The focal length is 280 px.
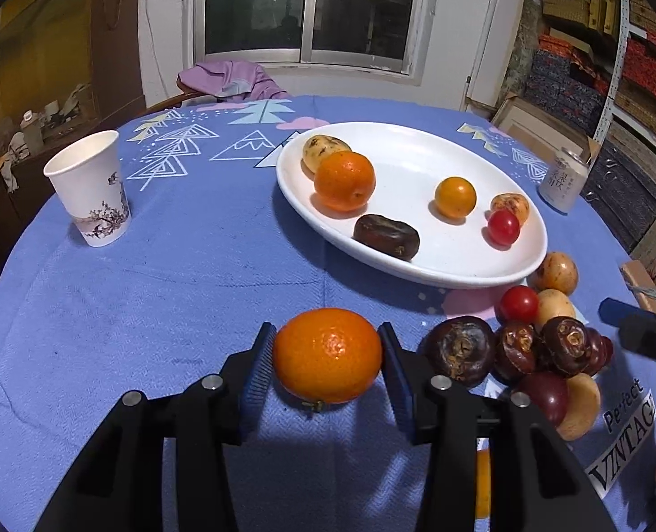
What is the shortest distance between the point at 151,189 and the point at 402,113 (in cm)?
44.5

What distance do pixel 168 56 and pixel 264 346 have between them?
141.6 centimetres

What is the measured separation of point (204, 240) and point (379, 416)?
6.67 inches

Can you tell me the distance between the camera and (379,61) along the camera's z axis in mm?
1136

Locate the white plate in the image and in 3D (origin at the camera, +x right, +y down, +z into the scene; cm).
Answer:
(411, 163), at (9.7, -12.0, 29.7)

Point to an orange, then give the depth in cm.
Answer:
[327, 352], 9.6 cm

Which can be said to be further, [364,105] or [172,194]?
[364,105]

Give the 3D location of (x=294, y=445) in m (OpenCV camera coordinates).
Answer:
(-0.016, 0.085, 0.110)

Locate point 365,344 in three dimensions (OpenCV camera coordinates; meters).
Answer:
(0.014, 0.030, 0.101)

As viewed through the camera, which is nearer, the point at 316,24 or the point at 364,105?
the point at 364,105

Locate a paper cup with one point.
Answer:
[91,190]

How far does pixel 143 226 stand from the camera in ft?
0.66

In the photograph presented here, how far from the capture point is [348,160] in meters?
0.19

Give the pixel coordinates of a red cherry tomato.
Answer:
[503, 226]

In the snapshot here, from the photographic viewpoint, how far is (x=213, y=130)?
0.34 m

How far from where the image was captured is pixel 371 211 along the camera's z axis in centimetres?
22.4

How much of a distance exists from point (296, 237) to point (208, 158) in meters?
0.17

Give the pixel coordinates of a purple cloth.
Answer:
(230, 78)

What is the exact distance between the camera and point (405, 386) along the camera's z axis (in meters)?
0.08

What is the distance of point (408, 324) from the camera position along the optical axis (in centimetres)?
16.3

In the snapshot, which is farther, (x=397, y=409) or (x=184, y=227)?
(x=184, y=227)

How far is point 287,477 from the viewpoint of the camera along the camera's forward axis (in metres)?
0.10

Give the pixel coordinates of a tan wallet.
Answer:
(645, 280)
